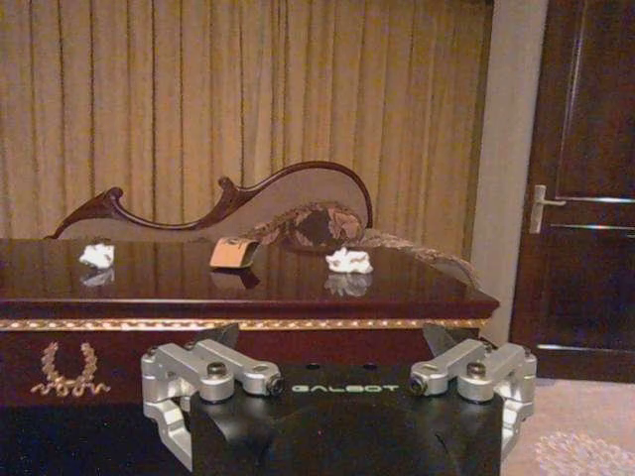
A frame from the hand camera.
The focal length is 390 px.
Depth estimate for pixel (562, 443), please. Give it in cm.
148.6 cm
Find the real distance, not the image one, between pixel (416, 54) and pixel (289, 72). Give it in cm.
88.9 cm
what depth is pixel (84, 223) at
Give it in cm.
194.9 cm
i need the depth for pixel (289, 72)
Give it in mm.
2526 mm
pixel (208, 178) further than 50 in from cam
yes
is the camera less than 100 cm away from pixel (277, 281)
yes
